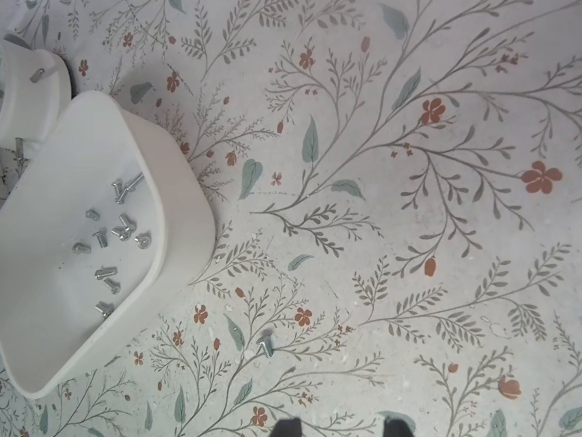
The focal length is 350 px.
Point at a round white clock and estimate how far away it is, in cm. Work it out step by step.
Location: (16, 100)
Edge pixels: (2, 146), (30, 49)
Apparent size = sqrt((30 - 2)**2 + (146 - 49)**2) = 101 px
Physical size ~ 9.9 cm
Distance = focal length * physical size / apparent size = 350 * 9.9 / 101 = 34.3 cm
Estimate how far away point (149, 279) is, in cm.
24.3
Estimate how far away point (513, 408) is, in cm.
20.7
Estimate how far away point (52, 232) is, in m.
0.37
